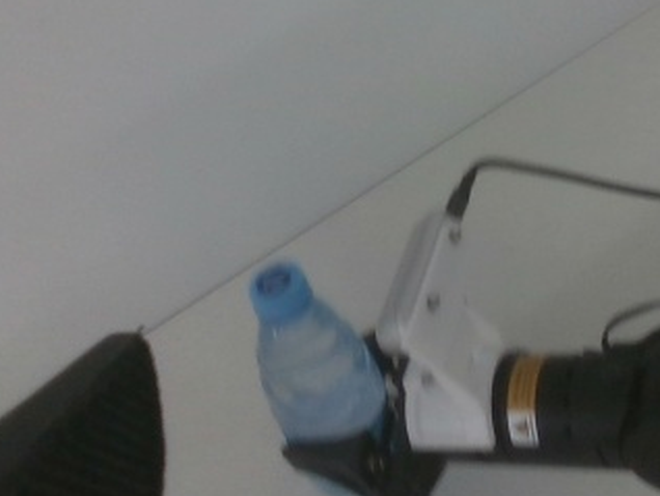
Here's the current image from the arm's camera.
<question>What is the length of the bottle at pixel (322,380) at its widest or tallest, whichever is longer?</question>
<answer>10.1 centimetres</answer>
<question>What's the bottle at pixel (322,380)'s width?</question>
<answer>5.4 centimetres</answer>
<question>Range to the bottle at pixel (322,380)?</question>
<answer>49.6 centimetres</answer>
